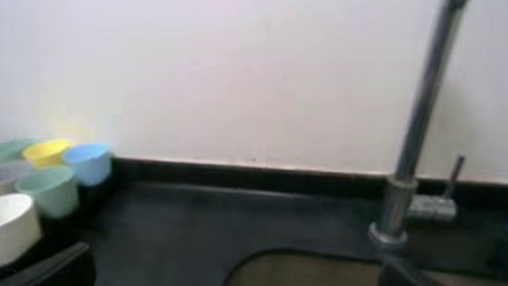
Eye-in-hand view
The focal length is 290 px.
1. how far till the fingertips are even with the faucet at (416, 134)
Still 266 millimetres.
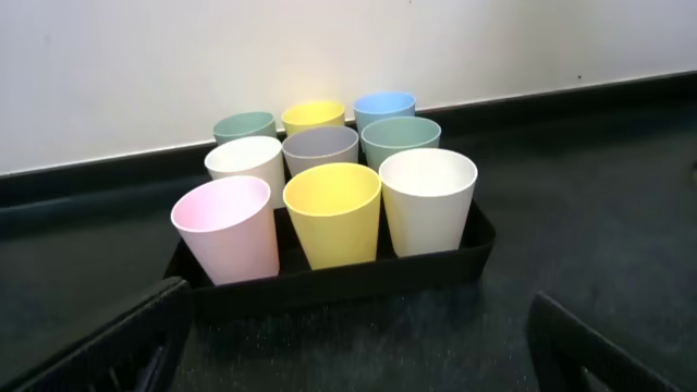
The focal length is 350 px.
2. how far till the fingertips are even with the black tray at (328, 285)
Still 137 millimetres.
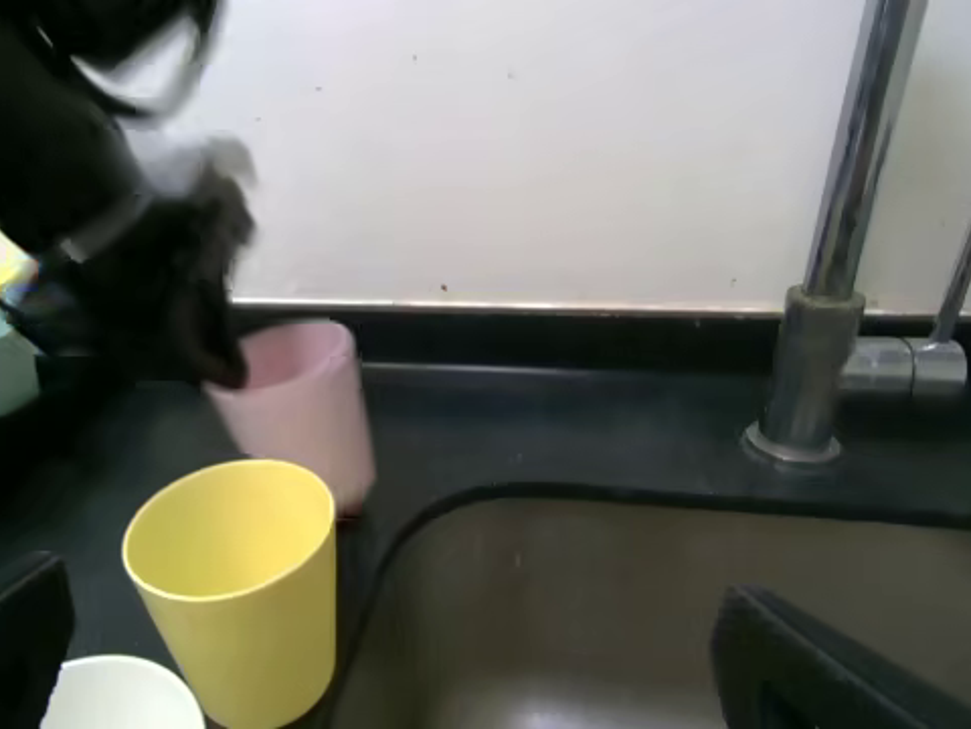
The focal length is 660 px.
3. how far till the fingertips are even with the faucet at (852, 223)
Still 258 millimetres.
